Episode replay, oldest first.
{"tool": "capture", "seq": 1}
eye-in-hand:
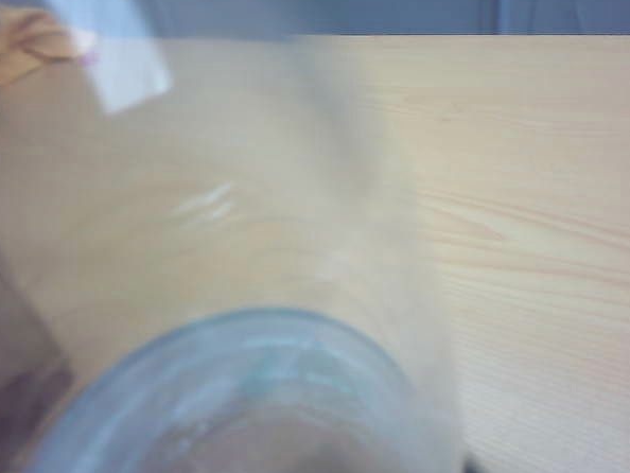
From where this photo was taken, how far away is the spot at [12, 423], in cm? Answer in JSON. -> {"value_cm": 25.3}
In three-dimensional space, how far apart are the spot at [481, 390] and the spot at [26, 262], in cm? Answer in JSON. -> {"value_cm": 32.9}
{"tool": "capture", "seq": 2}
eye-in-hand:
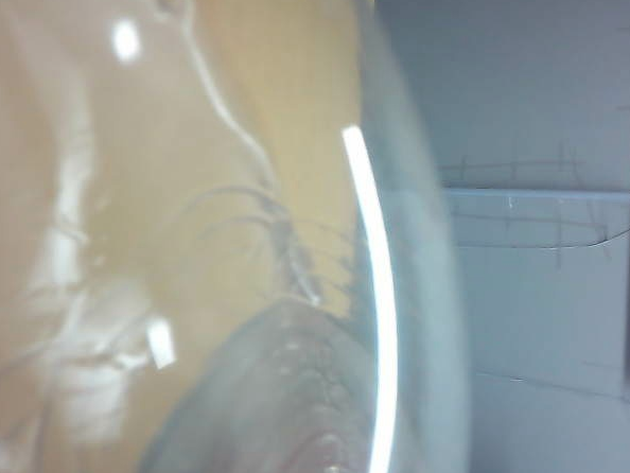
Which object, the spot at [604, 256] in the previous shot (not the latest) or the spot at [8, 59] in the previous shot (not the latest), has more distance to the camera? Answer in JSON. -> {"value": "spot at [8, 59] in the previous shot (not the latest)"}
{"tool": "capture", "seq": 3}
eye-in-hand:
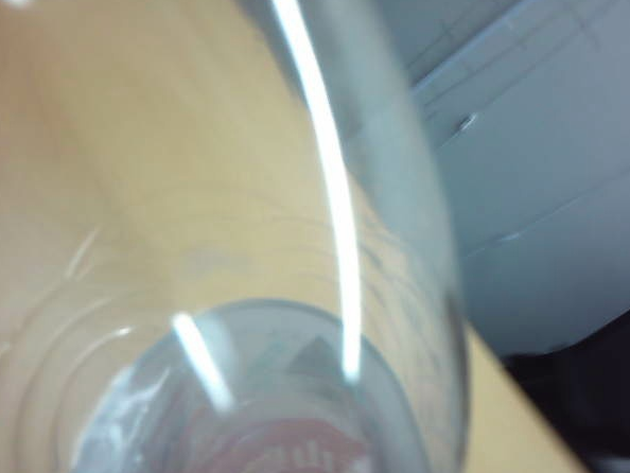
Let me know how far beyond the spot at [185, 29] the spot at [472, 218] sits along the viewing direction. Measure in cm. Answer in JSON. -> {"value_cm": 119.1}
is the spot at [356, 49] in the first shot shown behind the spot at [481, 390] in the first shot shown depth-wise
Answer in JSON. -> {"value": true}
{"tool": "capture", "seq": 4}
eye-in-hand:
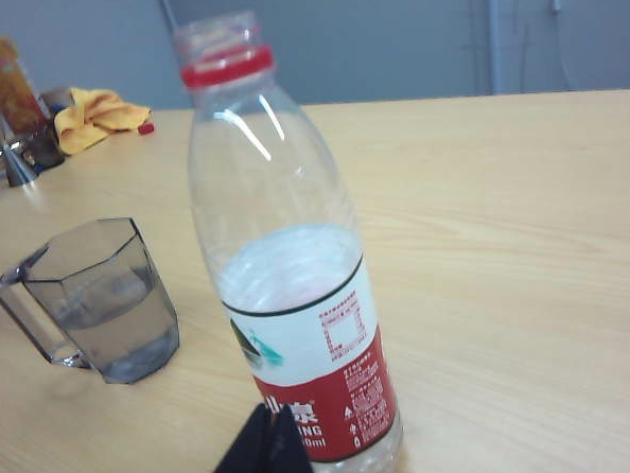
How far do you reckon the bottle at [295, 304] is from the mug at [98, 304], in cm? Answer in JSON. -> {"value_cm": 19.3}
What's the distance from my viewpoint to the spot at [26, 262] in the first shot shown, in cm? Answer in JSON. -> {"value_cm": 36.3}
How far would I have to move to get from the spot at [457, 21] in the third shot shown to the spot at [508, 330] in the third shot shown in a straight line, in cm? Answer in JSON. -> {"value_cm": 107.7}
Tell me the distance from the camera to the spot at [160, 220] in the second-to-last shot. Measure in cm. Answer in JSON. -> {"value_cm": 35.1}
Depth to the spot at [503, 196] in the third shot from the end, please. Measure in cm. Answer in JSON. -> {"value_cm": 163.0}
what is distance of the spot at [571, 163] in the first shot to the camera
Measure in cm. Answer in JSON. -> {"value_cm": 33.5}
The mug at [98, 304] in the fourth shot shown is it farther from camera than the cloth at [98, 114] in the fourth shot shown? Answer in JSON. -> {"value": false}
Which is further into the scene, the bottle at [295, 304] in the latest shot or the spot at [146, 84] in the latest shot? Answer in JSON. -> {"value": "spot at [146, 84] in the latest shot"}
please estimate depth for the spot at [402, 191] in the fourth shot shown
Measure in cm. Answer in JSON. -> {"value_cm": 51.8}
